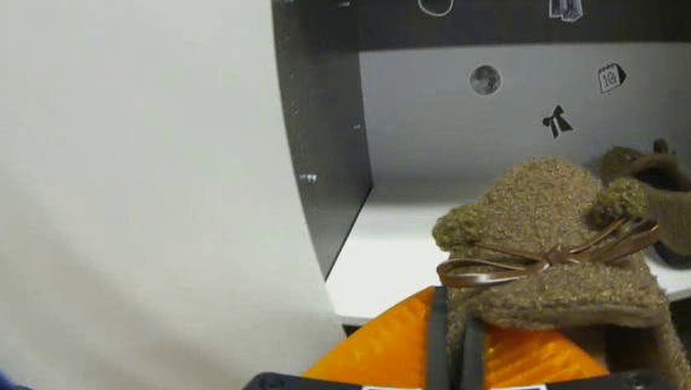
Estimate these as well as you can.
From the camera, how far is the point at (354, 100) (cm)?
Close to 45.8cm.
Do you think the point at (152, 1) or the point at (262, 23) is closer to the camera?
The point at (152, 1), I think.
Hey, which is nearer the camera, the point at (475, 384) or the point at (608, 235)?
The point at (475, 384) is in front.
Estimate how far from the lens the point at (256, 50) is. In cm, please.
I'd say 20.5cm.
